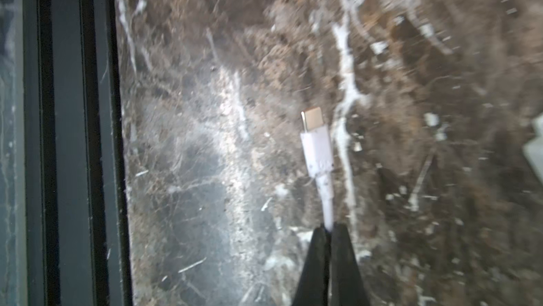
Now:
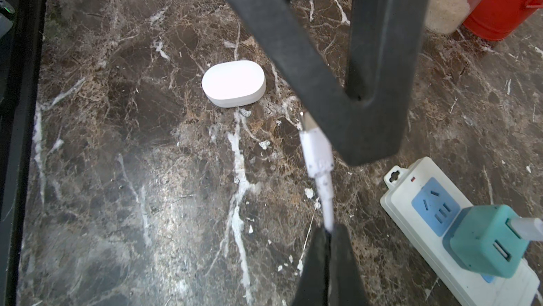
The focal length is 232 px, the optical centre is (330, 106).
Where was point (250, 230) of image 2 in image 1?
[357, 148]
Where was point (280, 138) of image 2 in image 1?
[400, 41]
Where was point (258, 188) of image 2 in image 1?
[368, 100]
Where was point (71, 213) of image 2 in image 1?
[164, 88]
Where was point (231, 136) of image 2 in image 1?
[337, 28]
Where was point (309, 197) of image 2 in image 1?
[431, 125]
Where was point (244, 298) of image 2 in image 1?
[347, 218]
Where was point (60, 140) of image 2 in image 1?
[143, 1]
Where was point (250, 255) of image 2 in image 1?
[356, 175]
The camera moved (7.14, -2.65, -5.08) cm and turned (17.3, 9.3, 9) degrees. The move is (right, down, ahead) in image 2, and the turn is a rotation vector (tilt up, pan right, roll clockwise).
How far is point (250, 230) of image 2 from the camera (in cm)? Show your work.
Same point in image 1: (357, 148)
Lens distortion: small, but non-square pixels can throw off triangulation
Depth ≈ 20.2 cm
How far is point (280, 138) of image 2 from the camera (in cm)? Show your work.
Same point in image 1: (400, 41)
Lens distortion: small
Without the rotation = (400, 41) rotated by (-17.3, -9.3, -9) degrees = (354, 107)
Shift in x = 354 - 280 = 74 px
Pixels from centre = 354 - 330 = 24 px
Depth = (focal length · move right - pixels from centre · move ahead) / shift = (232 · 7.14 - 24 · (-5.08)) / 74 = (1656.48 - (-121.92)) / 74 = 1778.4 / 74 = 24.0 cm
